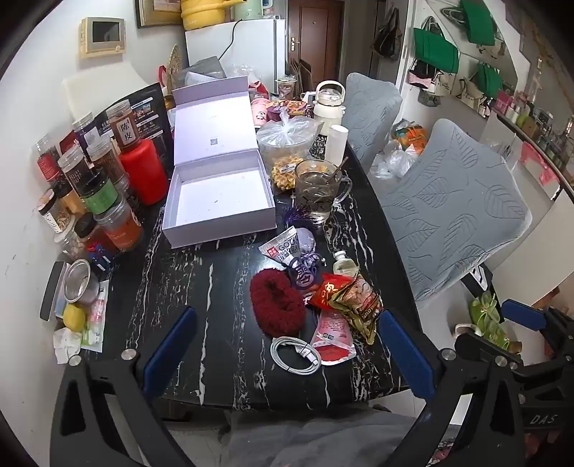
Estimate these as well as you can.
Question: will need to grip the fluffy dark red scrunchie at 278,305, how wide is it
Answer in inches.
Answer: 2.8 in

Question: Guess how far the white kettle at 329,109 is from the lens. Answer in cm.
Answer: 60.1 cm

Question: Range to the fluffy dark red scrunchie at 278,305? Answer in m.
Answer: 0.304 m

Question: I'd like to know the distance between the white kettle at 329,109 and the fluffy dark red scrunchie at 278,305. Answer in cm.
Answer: 61.4 cm

